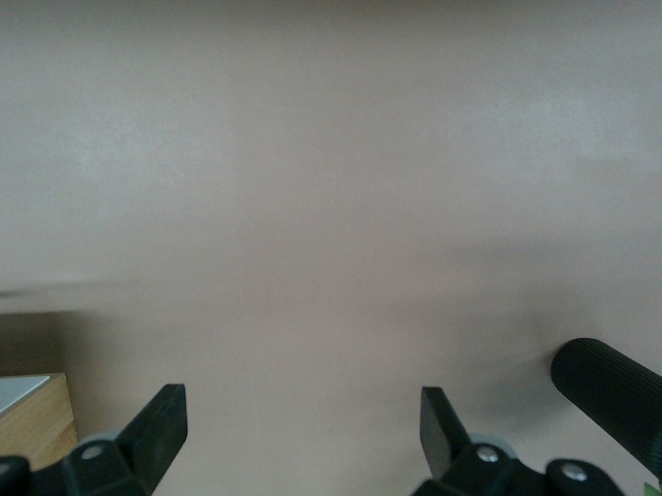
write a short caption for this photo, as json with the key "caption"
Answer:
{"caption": "a robot gripper over a plain pale surface, with a ribbed black cylinder and a wooden-looking object at the edges"}
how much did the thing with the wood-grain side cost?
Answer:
can't tell from the photo
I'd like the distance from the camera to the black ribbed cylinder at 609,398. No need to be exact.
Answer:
0.48 m
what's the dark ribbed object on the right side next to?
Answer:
it's next to the right finger of the gripper.
